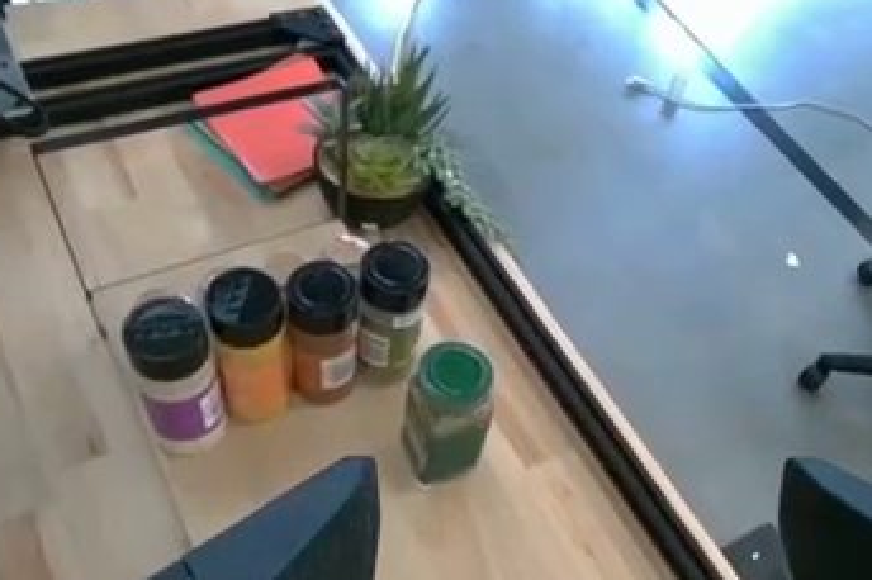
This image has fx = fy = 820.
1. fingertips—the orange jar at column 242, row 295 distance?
approximately 0.408 meters
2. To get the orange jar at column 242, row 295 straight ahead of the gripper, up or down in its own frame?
down
